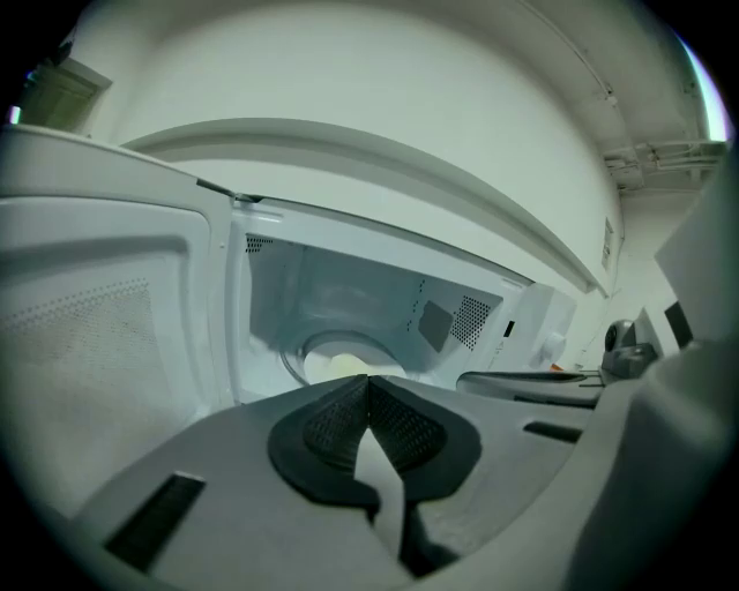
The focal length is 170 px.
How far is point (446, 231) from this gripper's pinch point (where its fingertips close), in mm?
129

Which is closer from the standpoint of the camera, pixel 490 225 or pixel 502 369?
pixel 490 225

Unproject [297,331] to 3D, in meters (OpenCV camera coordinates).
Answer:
(-0.142, 0.075, 0.326)

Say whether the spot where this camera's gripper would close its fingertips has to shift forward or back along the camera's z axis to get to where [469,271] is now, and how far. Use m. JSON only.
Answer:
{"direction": "forward", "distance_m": 0.049}

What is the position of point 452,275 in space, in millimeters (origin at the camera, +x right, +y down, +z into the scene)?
(80, -18, 158)

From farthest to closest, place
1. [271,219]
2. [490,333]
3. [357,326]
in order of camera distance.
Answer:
[357,326] > [490,333] > [271,219]

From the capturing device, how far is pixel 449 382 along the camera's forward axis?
23.2 centimetres

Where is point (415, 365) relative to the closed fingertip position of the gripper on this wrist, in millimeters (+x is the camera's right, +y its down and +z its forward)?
(81, 85, 207)

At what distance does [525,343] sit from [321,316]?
402mm

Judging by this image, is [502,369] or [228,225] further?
[502,369]

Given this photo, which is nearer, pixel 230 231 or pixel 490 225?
pixel 230 231

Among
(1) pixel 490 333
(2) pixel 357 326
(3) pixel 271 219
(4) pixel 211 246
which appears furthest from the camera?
(2) pixel 357 326

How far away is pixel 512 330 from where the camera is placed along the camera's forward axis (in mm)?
187

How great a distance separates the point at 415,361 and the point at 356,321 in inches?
7.24

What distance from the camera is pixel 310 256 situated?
391 mm

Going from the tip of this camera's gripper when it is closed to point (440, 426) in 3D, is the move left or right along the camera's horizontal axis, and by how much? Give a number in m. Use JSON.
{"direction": "right", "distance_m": 0.020}

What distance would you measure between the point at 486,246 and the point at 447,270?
50mm

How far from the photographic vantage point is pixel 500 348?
192 millimetres

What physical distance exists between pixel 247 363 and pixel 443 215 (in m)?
0.267

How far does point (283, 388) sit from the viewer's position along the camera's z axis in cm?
19.0

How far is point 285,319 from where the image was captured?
346mm

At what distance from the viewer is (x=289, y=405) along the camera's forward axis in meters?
0.066

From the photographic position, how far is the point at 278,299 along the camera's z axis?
1.068ft

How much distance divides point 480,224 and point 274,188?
18.7cm

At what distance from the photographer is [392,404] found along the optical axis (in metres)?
0.083

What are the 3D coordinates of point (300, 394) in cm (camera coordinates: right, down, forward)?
(-3.5, 5.1, 7.8)

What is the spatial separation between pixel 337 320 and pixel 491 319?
0.334 meters
